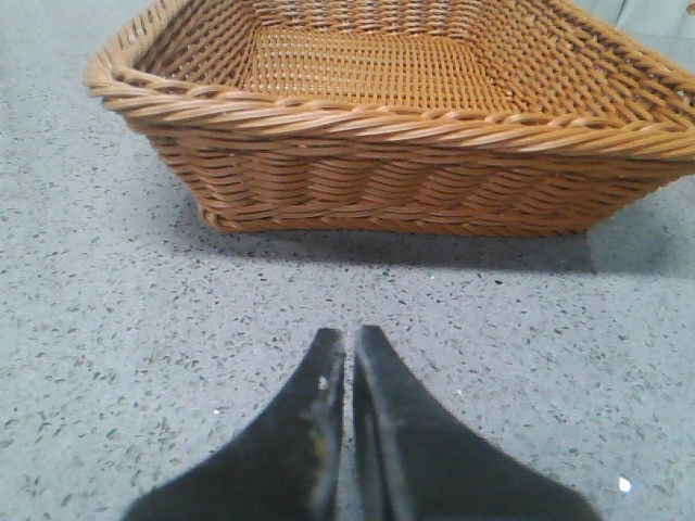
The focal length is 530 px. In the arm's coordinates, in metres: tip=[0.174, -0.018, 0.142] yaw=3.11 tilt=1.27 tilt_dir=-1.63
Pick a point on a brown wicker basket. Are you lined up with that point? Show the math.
Brown wicker basket: at (438, 116)
Where the gripper would land if lowered straight down: (326, 486)
Gap right in the picture ≈ 0.027 m
Gap up in the picture ≈ 0.095 m
Picture right, in the arm's axes = (cos(yaw), sin(yaw)) = (cos(3.11), sin(3.11)) = (-1.000, 0.032)
Picture up, in the arm's axes = (-sin(yaw), cos(yaw)) = (-0.032, -1.000)
Move = gap right × picture right + gap up × picture up = 0.027 × (-1.000, 0.032) + 0.095 × (-0.032, -1.000) = (-0.030, -0.094) m
Goal = tip + move = (0.174, -0.018) + (-0.030, -0.094) = (0.144, -0.112) m
Distance to move = √((-0.030)² + (-0.094)²) = 0.099 m
Lined up (within 0.02 m)? 0.099 ≥ 0.02, so no
